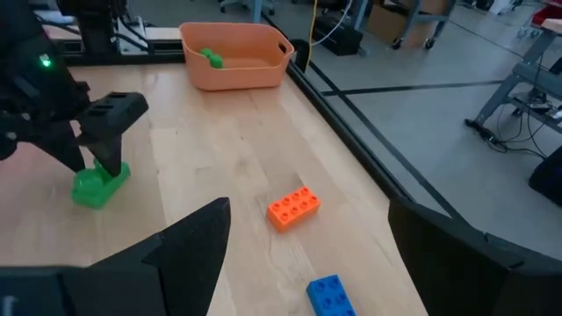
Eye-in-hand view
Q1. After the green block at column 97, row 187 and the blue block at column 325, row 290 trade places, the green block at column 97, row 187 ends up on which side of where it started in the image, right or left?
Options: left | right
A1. right

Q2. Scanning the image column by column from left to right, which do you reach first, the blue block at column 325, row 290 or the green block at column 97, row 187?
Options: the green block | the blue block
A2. the green block

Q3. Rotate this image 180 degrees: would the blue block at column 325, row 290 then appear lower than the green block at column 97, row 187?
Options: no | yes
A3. no

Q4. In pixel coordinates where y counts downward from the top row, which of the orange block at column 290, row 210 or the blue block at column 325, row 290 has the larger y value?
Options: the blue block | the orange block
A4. the blue block

